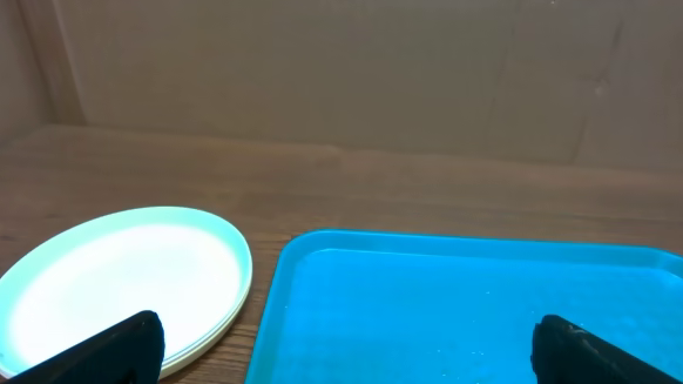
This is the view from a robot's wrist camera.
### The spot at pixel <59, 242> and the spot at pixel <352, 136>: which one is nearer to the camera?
spot at pixel <59, 242>

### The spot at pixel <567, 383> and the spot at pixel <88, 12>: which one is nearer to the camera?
spot at pixel <567, 383>

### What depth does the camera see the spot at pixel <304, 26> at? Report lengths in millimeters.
545

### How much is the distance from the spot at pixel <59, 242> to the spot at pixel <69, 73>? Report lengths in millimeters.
408

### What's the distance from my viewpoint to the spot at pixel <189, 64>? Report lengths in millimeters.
585

